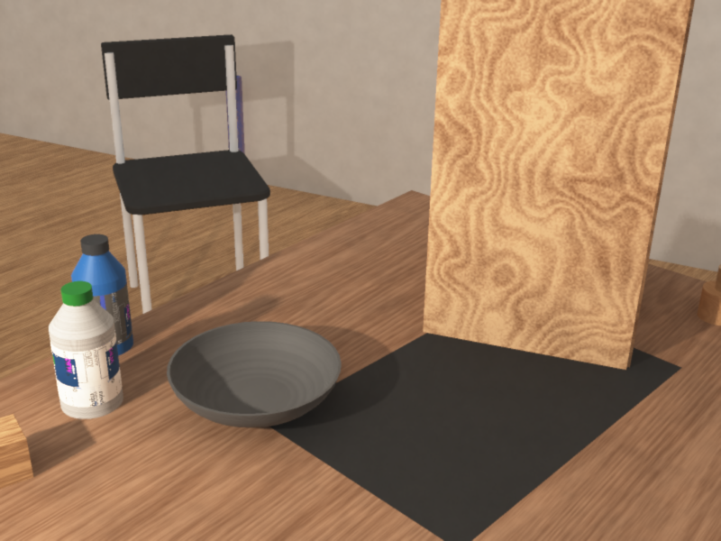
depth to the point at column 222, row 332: 102.8 cm
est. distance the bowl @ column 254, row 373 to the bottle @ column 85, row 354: 19.3 cm
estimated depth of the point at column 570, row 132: 95.0 cm
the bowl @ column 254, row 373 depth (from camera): 101.7 cm
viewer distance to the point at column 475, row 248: 104.3 cm
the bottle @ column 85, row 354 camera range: 91.1 cm
